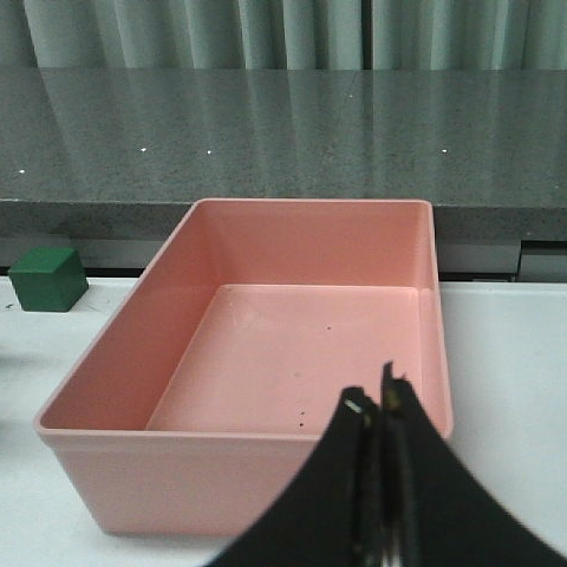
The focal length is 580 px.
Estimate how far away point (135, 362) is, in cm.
44.8
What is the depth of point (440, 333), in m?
0.398
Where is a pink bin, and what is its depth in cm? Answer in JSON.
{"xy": [272, 304], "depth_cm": 60.4}
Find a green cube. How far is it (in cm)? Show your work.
Position in the image: (49, 280)
Opposite edges: (48, 247), (48, 311)
Apparent size = 311 - 247 = 64 px
Physical size ≈ 6.7 cm
Distance from the camera = focal length · physical size / apparent size = 580 · 6.7 / 64 = 60.7 cm
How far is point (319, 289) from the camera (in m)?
0.625
